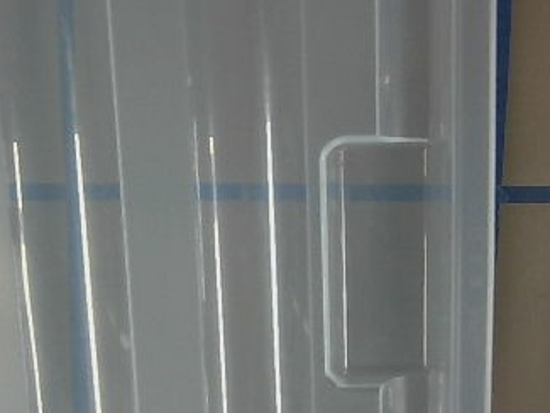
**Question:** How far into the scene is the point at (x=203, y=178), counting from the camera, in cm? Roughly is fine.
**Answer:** about 44cm

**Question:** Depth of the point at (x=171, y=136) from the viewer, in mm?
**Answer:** about 439mm

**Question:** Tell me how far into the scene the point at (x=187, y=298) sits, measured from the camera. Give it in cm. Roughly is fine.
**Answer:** about 46cm

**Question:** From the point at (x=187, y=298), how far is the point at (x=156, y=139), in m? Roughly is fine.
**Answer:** about 0.09m

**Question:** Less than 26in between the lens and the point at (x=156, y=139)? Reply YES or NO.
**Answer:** YES

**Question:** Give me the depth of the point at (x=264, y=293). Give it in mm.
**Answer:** about 457mm

